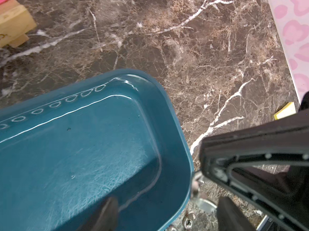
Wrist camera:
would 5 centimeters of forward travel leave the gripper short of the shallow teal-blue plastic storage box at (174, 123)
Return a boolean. true
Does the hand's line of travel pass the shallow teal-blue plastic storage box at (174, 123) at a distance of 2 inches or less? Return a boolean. true
